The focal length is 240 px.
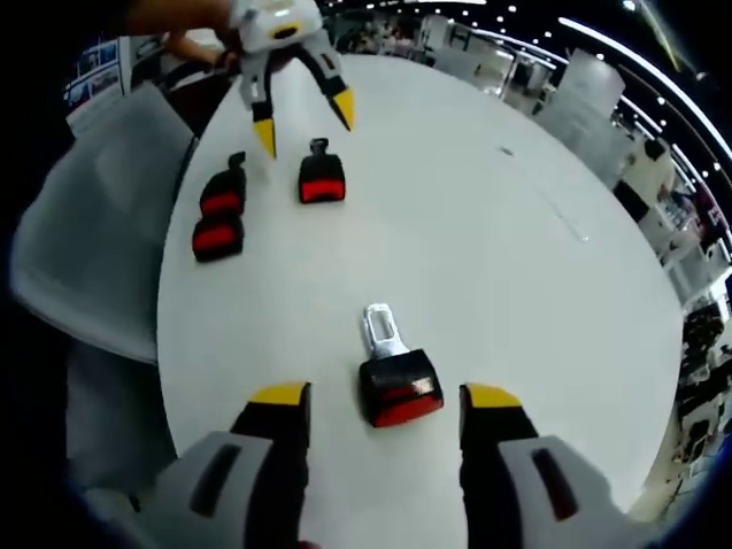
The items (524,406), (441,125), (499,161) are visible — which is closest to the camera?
(524,406)

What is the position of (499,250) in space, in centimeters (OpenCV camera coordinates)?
(15.4, -2.8, 25.0)

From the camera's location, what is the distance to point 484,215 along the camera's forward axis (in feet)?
0.920

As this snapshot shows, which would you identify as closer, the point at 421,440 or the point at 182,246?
the point at 421,440

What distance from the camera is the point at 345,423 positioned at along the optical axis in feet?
0.488

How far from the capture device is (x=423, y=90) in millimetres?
629

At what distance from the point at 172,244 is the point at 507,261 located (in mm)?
386

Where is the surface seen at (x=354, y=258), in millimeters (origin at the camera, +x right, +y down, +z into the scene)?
(-11, -14, 223)

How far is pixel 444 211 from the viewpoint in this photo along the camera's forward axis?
0.272m

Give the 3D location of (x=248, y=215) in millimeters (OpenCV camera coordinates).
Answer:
(-130, -66, 242)

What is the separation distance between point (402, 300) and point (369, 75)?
92.5cm

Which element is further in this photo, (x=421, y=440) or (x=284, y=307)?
(x=284, y=307)

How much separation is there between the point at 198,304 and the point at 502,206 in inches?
15.30

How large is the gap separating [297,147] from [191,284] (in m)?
0.251

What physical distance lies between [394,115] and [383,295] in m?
0.428

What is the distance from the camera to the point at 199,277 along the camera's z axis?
19.6cm

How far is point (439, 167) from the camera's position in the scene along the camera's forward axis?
329mm

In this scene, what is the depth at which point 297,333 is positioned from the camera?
18.1 centimetres

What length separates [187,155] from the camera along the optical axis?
320 millimetres

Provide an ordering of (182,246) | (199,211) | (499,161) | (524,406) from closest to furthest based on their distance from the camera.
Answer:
(524,406)
(182,246)
(199,211)
(499,161)

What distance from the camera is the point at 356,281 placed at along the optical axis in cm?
21.1

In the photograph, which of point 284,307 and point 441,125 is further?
point 441,125

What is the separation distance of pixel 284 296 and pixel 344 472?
148mm
